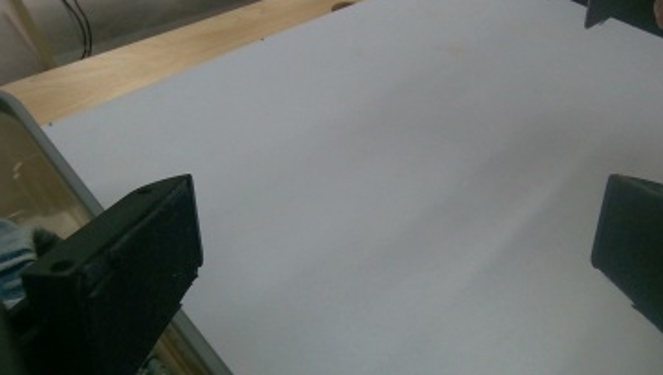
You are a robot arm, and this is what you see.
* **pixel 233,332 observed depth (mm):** 221
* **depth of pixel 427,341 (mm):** 222
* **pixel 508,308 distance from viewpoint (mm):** 237
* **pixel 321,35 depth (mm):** 419
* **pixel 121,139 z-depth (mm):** 308
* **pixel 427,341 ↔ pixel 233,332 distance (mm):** 108
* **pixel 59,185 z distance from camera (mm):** 238
